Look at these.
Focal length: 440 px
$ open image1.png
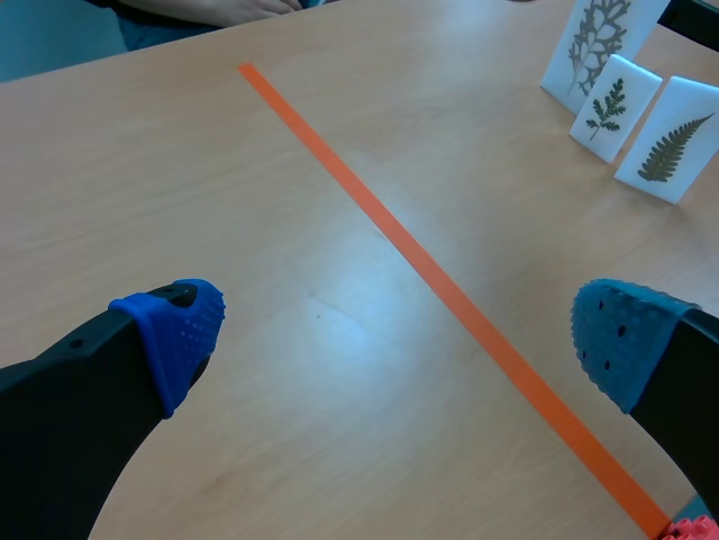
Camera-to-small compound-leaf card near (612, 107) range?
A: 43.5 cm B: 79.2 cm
A

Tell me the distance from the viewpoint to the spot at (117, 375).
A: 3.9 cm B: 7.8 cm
B

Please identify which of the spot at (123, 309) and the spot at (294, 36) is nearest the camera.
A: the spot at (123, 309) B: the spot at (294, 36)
A

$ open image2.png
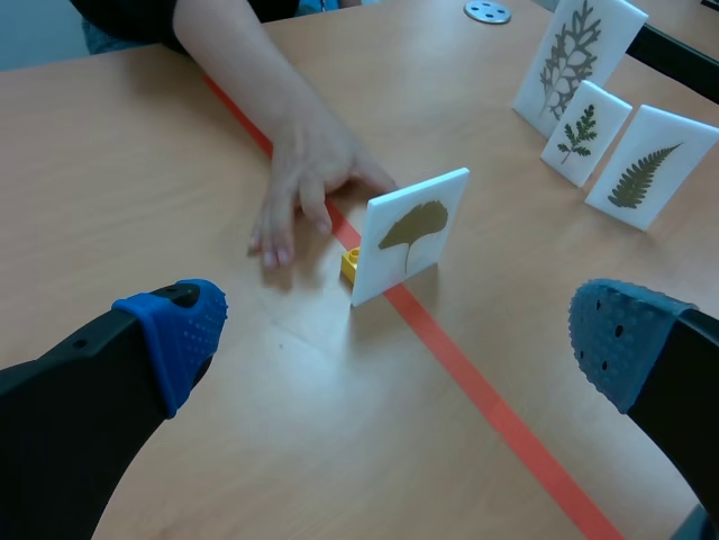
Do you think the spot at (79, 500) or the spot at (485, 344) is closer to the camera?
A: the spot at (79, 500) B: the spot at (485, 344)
A

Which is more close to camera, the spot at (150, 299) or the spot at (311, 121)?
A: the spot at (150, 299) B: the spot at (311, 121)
A

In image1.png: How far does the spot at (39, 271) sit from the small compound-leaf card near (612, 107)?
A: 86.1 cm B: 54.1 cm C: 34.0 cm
B

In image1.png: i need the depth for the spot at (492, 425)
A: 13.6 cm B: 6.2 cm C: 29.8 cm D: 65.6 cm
C

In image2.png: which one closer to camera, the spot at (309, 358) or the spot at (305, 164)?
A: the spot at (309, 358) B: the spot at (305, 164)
A

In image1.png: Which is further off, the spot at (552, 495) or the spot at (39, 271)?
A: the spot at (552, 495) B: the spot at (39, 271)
B

